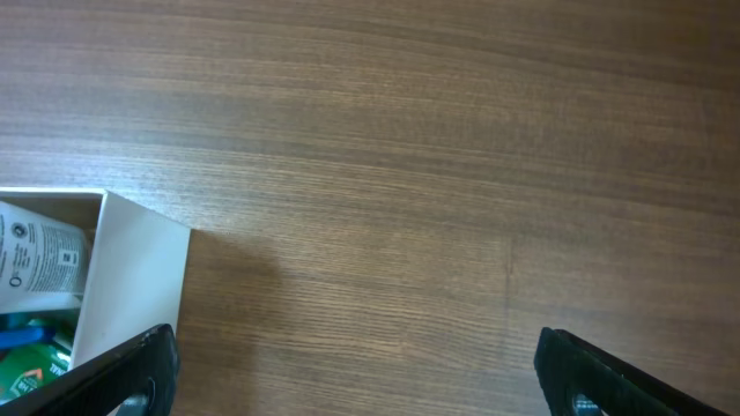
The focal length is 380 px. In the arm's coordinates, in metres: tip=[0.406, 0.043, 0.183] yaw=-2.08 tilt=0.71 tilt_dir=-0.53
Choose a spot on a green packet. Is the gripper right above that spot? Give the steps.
Green packet: pixel (35, 363)
Where the gripper would land: (361, 325)
Offset right in the image ≈ -0.219 m
Offset up in the image ≈ -0.026 m
Image right, in the arm's axes = (cos(yaw), sin(yaw)) = (cos(-2.08), sin(-2.08)) = (-0.487, -0.873)
Image up, in the arm's axes = (-sin(yaw), cos(yaw)) = (0.873, -0.487)
Move = offset right * image right + offset up * image up = -0.219 * (-0.487, -0.873) + (-0.026) * (0.873, -0.487) = (0.084, 0.204) m
New position = tip + move = (0.406, 0.043) + (0.084, 0.204) = (0.490, 0.247) m
Distance to move = sqrt(0.084^2 + 0.204^2) = 0.221 m
Lined up (within 0.02 m)? 0.221 >= 0.02, so no
